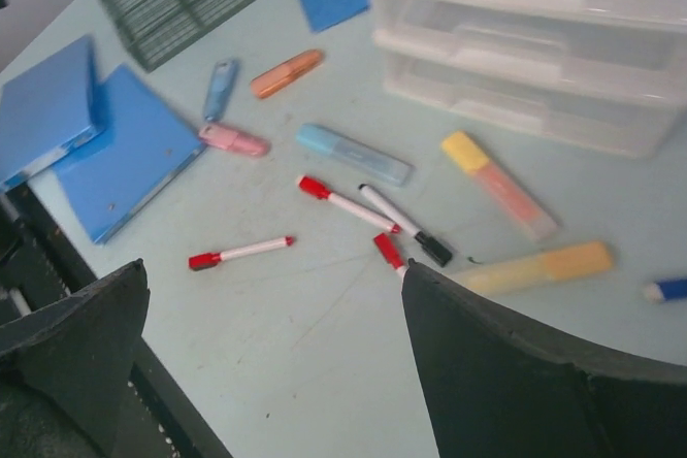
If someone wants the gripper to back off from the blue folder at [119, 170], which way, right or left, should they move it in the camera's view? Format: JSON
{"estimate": "right"}

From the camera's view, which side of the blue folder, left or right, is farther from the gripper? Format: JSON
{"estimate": "left"}

